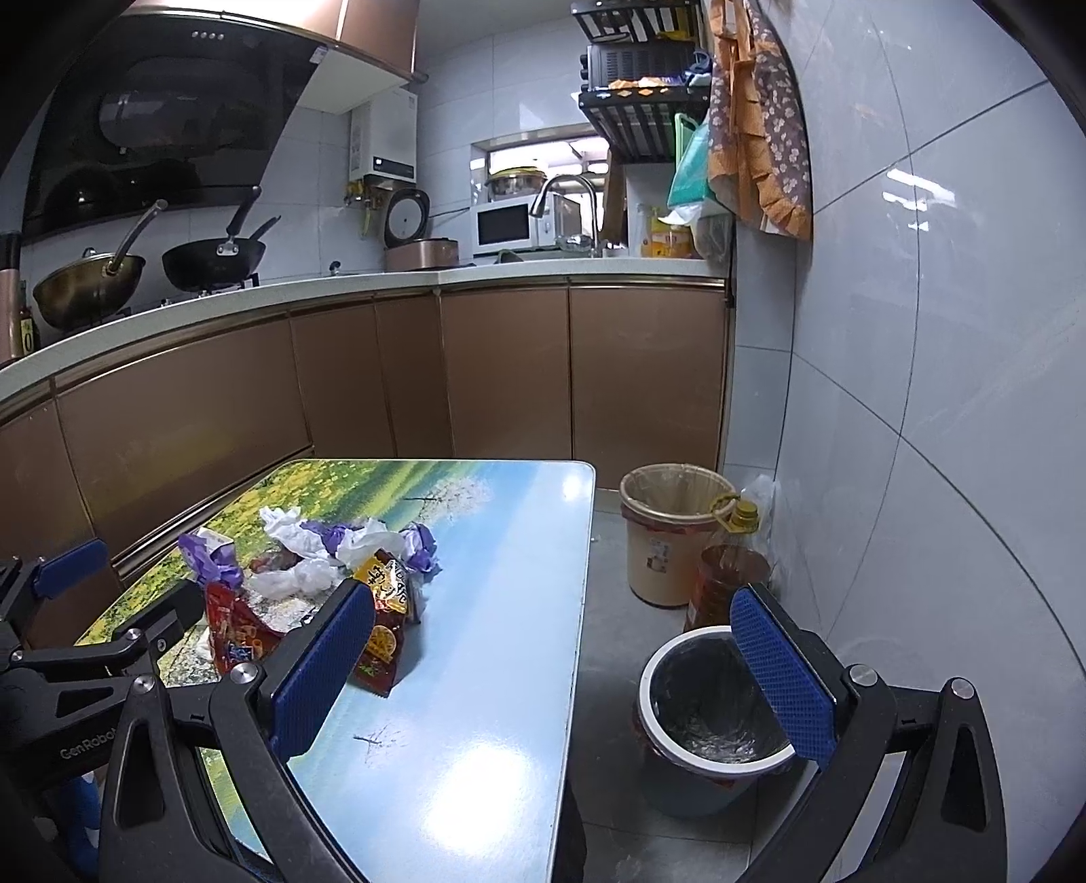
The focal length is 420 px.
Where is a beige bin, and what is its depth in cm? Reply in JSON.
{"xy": [672, 534], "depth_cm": 84.3}
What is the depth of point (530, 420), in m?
1.34
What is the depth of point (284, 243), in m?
1.16
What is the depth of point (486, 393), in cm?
135.2
